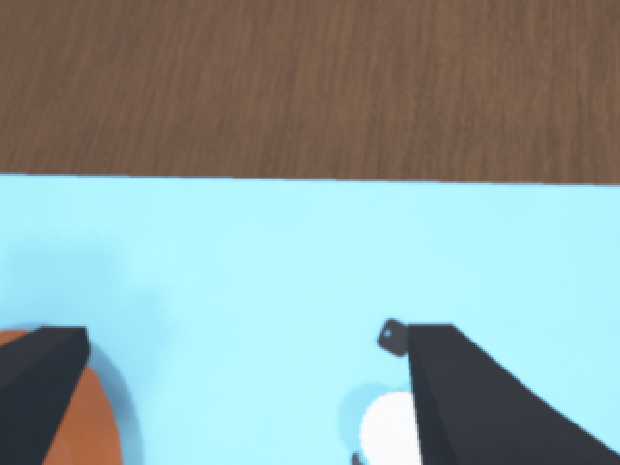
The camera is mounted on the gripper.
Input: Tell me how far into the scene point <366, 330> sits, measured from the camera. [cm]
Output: Approximately 37.3 centimeters
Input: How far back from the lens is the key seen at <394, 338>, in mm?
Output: Approximately 362 millimeters
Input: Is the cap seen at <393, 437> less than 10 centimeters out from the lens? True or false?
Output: False
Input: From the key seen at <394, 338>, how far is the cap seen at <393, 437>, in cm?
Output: Approximately 6.1 centimeters
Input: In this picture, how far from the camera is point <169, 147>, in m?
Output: Approximately 1.457 meters
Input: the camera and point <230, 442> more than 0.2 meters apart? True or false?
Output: True
